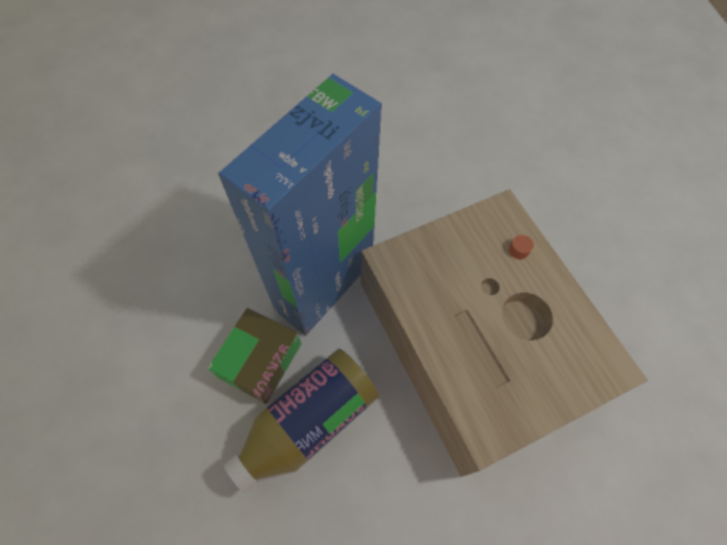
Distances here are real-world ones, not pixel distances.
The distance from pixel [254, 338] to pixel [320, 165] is 214 mm.
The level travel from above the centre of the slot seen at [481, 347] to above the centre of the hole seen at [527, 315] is 52 mm.
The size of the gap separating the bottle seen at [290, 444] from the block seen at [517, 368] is 38 mm.
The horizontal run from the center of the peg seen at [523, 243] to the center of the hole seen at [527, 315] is 64 mm.
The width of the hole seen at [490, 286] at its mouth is 17 mm.
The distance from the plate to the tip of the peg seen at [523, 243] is 13 mm.
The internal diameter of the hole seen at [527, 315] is 45 mm.
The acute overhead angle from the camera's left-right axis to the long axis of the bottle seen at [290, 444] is 41°.
